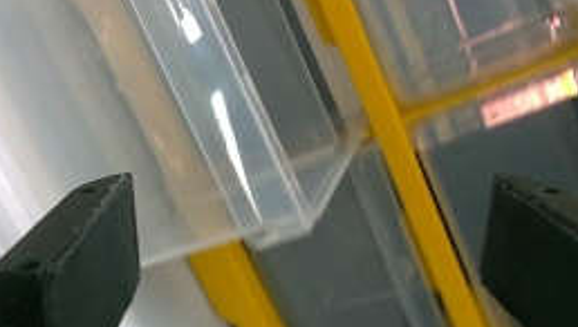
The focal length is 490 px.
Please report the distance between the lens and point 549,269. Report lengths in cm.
Roughly 8.3 cm.
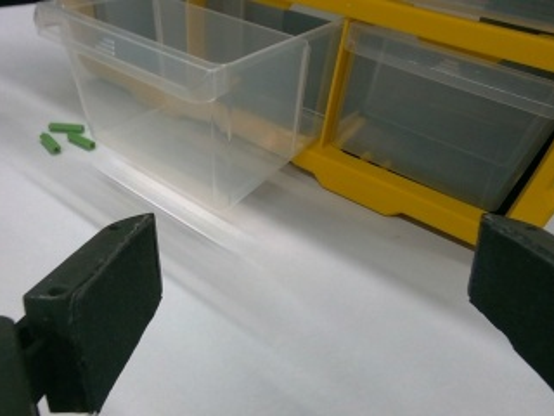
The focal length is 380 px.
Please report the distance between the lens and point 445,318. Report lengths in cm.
Roughly 18.8 cm.
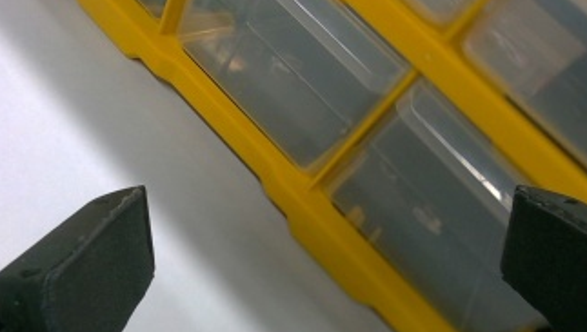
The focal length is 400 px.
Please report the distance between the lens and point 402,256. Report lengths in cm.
Roughly 19.6 cm.
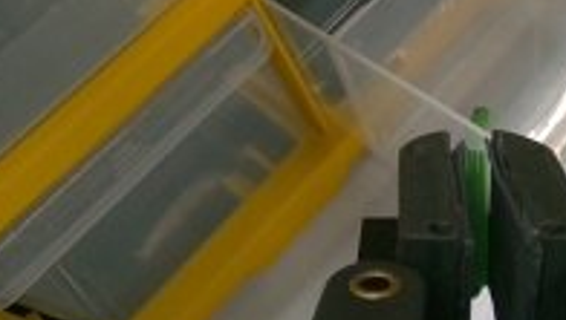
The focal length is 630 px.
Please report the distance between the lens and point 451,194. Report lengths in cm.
Roughly 8.3 cm.
